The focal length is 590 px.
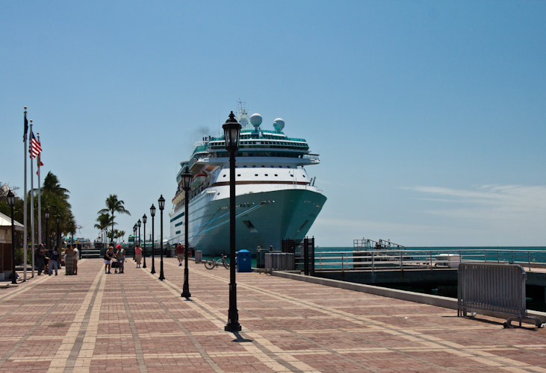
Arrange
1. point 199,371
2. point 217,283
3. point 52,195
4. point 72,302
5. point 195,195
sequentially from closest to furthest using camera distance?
point 199,371 < point 72,302 < point 217,283 < point 52,195 < point 195,195

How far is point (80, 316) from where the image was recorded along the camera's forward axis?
500 inches

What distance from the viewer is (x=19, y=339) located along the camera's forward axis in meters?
9.61

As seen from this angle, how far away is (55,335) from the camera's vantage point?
32.9ft

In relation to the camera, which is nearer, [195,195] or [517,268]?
[517,268]

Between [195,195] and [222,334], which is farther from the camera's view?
[195,195]

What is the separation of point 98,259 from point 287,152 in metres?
25.8

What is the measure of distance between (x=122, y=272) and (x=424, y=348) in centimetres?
2578

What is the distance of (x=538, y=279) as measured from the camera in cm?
2591

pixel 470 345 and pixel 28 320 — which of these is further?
pixel 28 320

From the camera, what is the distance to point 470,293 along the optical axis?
38.0 feet

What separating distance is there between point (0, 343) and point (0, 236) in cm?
1684

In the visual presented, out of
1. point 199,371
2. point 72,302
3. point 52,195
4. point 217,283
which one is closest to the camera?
point 199,371

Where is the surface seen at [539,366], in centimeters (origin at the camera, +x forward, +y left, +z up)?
(735, -332, -224)

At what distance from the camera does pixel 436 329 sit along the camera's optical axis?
10375 mm

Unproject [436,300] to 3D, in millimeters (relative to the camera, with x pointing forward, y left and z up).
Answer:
(13781, -3813, -2655)

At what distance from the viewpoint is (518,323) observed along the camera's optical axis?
1091 centimetres

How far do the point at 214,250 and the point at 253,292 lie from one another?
42.3m

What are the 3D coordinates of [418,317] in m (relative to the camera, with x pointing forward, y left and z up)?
(11.94, -2.94, -2.65)

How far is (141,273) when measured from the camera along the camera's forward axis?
32156 millimetres

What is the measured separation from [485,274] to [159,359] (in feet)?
21.0

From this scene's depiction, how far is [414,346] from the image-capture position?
880 cm

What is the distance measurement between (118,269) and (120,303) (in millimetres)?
21396
